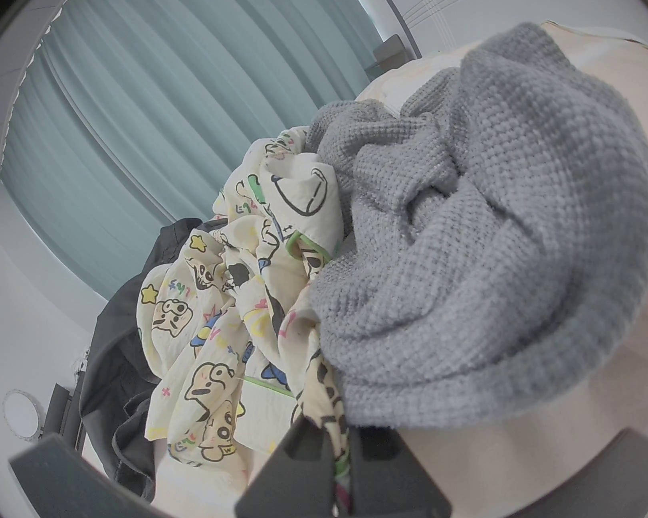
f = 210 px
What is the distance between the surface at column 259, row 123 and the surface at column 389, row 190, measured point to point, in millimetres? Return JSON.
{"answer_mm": 1261}
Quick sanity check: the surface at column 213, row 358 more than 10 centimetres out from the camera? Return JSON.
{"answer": true}
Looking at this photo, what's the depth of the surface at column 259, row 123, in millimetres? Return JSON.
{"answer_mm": 1024}
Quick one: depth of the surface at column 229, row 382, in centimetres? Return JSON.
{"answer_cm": 13.1}
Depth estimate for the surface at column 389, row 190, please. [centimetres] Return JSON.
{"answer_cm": 7.5}
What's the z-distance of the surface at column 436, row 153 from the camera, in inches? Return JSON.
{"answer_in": 2.8}
